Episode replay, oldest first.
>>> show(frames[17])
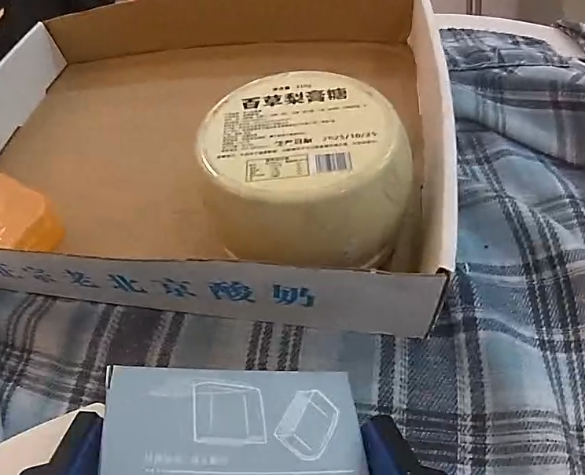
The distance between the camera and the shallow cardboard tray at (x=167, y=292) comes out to 15.3 cm.
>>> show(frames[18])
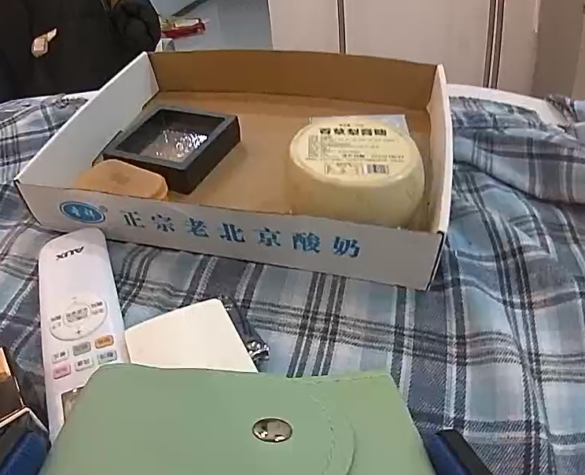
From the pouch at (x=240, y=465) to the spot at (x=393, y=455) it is 3.8 cm.
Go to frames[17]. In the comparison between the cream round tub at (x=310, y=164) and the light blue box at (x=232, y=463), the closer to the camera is the light blue box.
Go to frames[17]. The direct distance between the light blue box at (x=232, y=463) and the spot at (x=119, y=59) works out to 27.3 cm.
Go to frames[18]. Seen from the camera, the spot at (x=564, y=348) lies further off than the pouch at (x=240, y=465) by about 10.4 cm.
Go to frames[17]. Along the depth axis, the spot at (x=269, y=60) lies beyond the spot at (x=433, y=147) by 9.2 cm.
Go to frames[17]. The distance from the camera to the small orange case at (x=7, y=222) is 18.0 cm.
